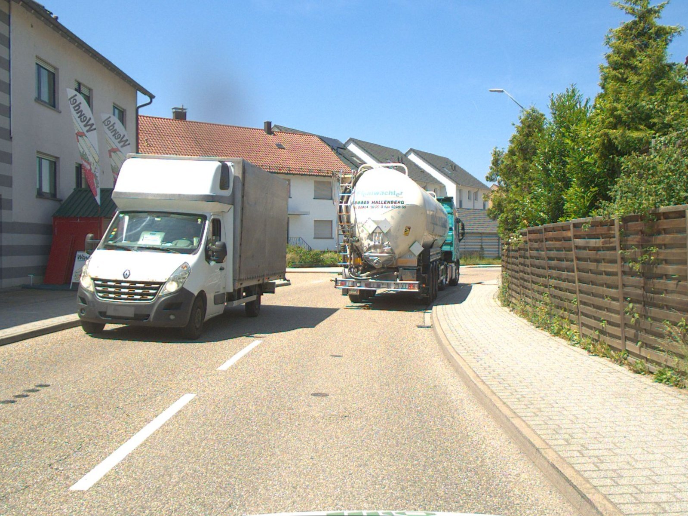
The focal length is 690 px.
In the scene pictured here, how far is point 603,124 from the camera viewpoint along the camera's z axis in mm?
12670

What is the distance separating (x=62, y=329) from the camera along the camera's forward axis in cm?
1194

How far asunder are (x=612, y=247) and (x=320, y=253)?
1498 inches

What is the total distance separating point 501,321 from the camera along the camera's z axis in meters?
14.4

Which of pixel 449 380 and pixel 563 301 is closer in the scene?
pixel 449 380

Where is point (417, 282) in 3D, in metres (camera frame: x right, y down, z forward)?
(1.93, 0.61, 18.27)

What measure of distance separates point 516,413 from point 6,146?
17374 millimetres

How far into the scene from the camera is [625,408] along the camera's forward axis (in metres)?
6.38

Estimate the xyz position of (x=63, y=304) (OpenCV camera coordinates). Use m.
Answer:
(-6.50, 1.03, 16.09)

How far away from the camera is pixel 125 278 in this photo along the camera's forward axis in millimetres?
11513

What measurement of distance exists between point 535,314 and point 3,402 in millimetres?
10050

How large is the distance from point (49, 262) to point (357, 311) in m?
10.2

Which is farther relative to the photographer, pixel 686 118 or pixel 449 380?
pixel 686 118

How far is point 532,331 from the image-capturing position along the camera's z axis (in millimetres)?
12323

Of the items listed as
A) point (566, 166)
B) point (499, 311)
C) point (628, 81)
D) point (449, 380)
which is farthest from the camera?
point (499, 311)

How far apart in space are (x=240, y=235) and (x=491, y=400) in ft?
25.4

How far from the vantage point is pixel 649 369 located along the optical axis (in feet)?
26.5

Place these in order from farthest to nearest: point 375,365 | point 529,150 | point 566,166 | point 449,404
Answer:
point 529,150 > point 566,166 > point 375,365 > point 449,404

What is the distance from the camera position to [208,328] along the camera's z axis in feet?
40.5

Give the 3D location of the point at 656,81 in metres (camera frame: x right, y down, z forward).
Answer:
(5.46, -2.93, 12.11)

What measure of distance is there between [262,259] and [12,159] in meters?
8.98

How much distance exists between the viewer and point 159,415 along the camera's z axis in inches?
258

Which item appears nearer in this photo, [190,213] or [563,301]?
[563,301]
